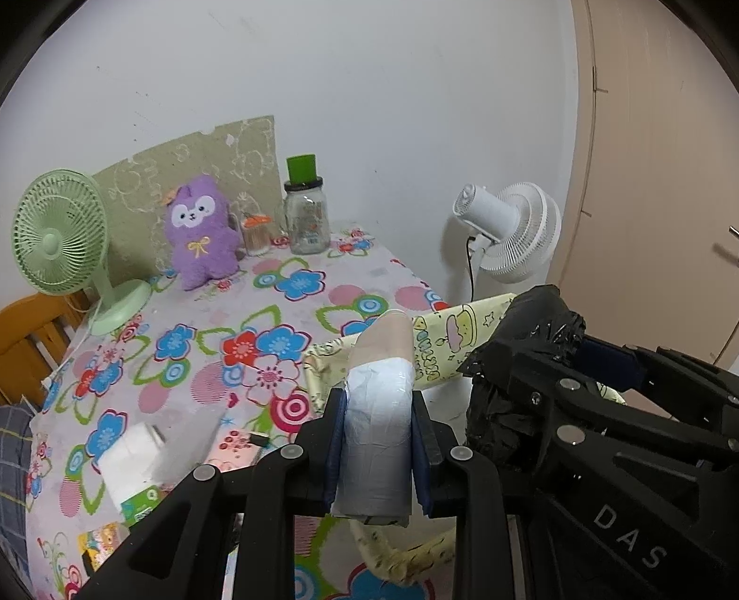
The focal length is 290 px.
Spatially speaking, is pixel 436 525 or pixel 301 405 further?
pixel 301 405

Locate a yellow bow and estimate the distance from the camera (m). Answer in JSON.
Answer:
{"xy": [198, 246], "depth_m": 0.455}

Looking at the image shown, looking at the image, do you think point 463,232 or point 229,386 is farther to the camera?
point 463,232

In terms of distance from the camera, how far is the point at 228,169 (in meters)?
0.521

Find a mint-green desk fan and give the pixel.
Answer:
(59, 234)

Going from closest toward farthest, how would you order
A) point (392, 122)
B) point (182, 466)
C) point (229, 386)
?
1. point (182, 466)
2. point (229, 386)
3. point (392, 122)

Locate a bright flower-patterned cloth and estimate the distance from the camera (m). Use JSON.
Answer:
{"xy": [219, 351], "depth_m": 0.338}

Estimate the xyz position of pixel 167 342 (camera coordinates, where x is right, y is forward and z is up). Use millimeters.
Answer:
(-304, 355, -57)

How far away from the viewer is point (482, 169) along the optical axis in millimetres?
771

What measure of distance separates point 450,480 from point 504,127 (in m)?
0.957

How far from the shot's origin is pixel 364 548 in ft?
0.306

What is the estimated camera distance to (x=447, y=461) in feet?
0.232

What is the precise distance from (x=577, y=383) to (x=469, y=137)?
826 millimetres

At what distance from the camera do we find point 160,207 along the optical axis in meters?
0.486

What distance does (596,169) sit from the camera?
29.15 inches

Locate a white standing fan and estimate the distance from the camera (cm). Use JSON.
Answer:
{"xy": [511, 234], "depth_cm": 66.3}

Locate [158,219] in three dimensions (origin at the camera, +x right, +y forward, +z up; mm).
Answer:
(-463, 497, 188)

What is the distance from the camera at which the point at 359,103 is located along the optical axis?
0.553 meters

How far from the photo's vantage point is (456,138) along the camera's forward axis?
688mm

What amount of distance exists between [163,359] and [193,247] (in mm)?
219

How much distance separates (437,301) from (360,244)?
229mm
